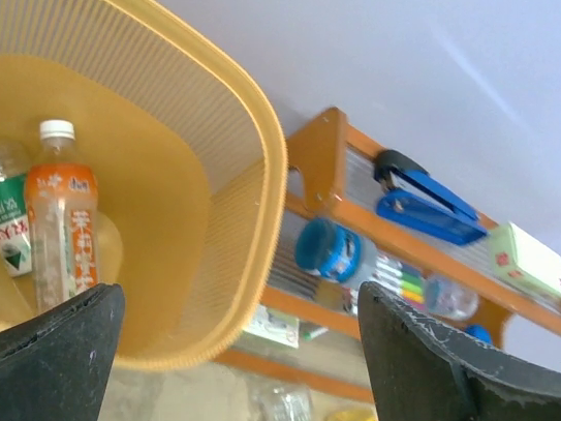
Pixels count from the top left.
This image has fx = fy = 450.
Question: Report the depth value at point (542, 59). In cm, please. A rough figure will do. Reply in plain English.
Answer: Somewhere near 40 centimetres.

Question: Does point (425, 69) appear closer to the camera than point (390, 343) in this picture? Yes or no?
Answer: No

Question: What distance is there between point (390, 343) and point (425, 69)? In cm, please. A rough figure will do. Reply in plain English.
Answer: Straight line: 36 centimetres.

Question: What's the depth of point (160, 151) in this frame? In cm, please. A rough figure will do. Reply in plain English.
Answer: That's 43 centimetres.

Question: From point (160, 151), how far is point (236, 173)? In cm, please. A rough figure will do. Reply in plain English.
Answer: Roughly 9 centimetres.

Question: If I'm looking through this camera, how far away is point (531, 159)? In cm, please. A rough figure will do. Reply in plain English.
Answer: Point (531, 159) sits about 52 centimetres away.

